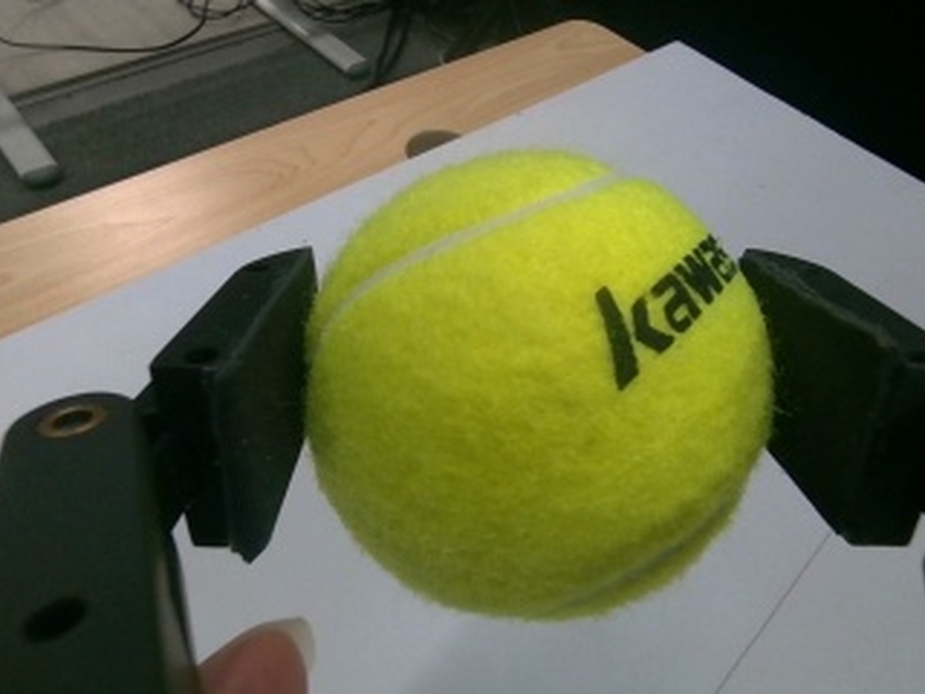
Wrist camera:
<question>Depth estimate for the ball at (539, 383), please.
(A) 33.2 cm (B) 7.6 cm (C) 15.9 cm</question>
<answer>(B) 7.6 cm</answer>
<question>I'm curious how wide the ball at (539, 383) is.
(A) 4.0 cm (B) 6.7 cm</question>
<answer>(B) 6.7 cm</answer>
